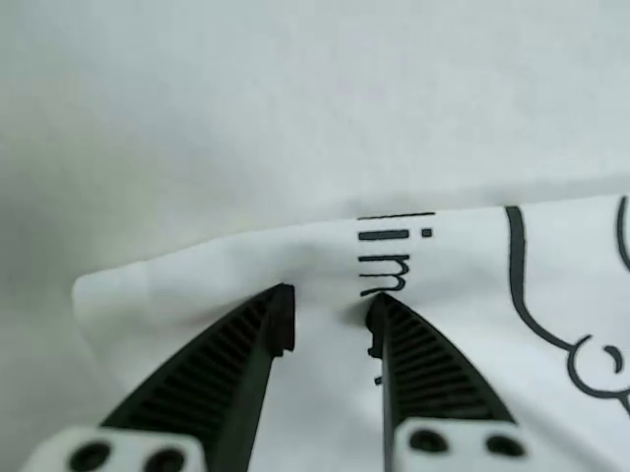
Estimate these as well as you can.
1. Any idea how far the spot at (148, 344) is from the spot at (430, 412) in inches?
~3.8 in
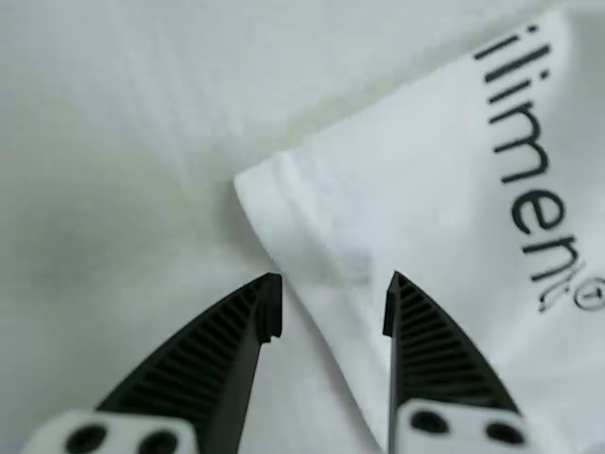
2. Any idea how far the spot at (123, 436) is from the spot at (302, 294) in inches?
~3.7 in
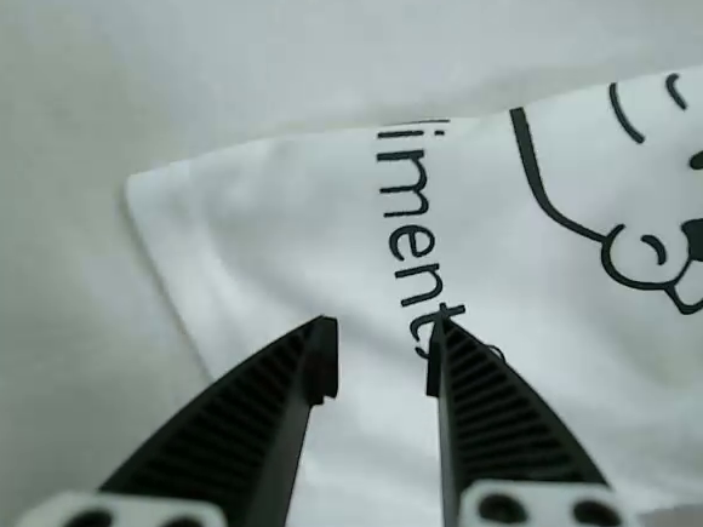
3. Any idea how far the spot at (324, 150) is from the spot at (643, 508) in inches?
~7.8 in
